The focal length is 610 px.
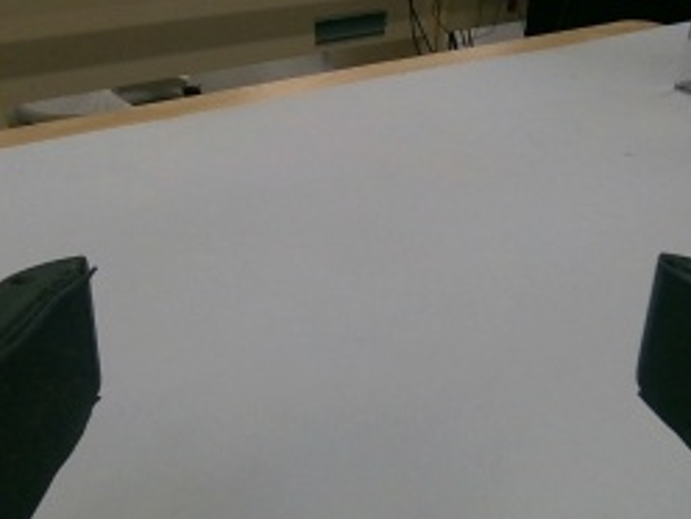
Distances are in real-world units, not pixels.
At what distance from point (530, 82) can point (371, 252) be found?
27.6cm

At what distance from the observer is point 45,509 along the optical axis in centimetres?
16.8

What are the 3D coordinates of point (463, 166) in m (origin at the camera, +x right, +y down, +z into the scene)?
(0.068, -0.054, 0.355)

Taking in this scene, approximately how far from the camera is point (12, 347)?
69 mm

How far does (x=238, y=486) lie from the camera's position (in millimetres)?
177

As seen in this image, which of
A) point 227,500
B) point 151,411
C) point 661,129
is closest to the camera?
point 227,500

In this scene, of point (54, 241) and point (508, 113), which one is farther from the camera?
point (508, 113)

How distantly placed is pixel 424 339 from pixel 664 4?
1.359 metres

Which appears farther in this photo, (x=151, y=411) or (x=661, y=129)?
(x=661, y=129)

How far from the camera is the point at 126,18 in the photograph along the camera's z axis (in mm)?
1318

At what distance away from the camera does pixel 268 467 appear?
0.599 ft

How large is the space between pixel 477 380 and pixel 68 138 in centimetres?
31.5

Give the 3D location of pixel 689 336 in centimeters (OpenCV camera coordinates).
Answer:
(4.9, 1.1, 8.9)

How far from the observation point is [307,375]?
21.5cm

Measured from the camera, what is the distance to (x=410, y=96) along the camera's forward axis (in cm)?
45.4

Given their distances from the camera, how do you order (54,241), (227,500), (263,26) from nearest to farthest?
(227,500), (54,241), (263,26)

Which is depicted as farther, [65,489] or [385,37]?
[385,37]

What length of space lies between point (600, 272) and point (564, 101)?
8.59 inches

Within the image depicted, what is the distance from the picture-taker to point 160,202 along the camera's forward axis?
1.045 feet

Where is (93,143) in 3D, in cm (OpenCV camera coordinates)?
(-16.5, -7.6, 38.3)

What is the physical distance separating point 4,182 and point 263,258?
0.177 metres

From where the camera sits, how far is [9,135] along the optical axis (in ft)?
1.460

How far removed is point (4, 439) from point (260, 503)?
116 mm
